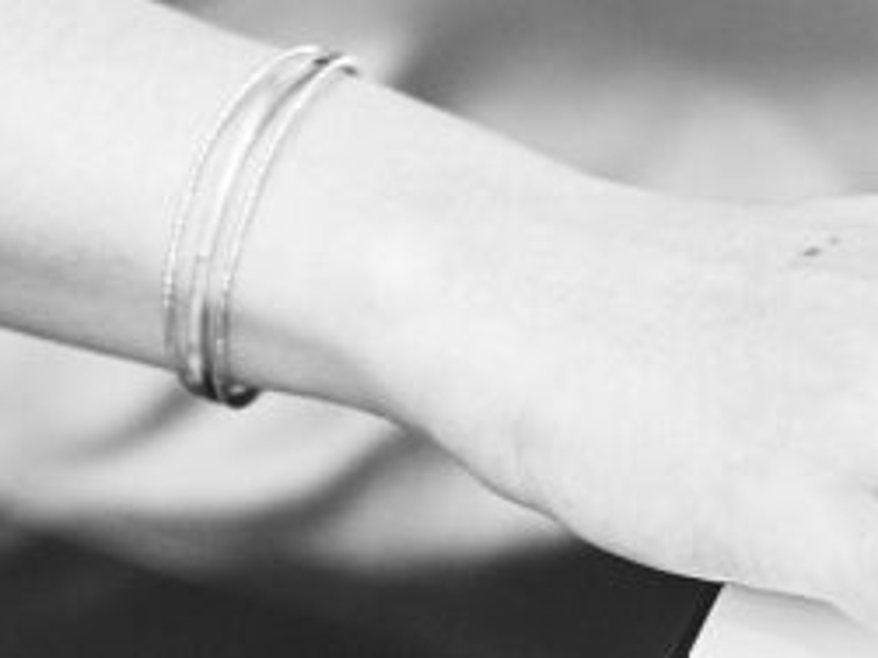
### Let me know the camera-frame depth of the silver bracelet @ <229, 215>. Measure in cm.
106.8 centimetres

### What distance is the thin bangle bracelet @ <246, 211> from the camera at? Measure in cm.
106.7 centimetres

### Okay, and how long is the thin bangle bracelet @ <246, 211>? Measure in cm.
5.8 centimetres

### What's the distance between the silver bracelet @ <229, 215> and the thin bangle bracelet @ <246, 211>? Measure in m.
0.003 metres

